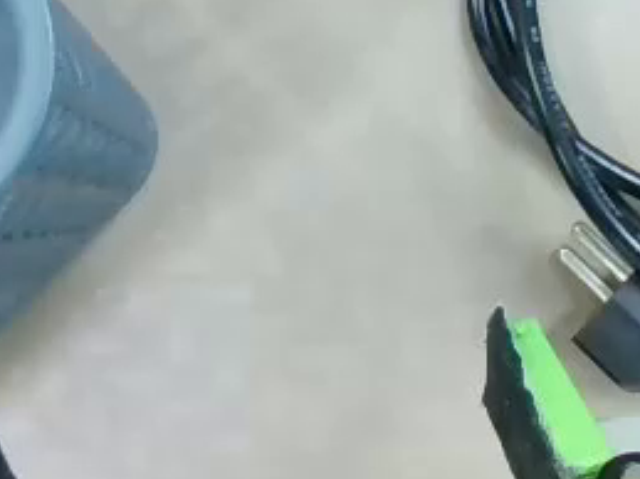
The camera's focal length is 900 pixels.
1. Estimate the distance from the camera to pixel (470, 329). Tell me briefly.
I'd estimate 24.0 centimeters.
2. Depth of pixel (193, 371) from the viewer? Tell me briefly.
Its depth is about 24.1 centimeters.
3. Estimate the distance from the camera to pixel (132, 97). Tell me briefly.
About 20.8 centimeters.
4. Please determine how far apart pixel (193, 371) and pixel (601, 440) are. Tell me briefly.
Somewhere around 14.8 centimeters.
5. Distance, pixel (443, 393) to pixel (132, 97)? Tell me briefly.
About 11.4 centimeters.
6. Compute the depth of pixel (107, 223) in camera coordinates. Tell me briefly.
Looks like 23.9 centimeters.
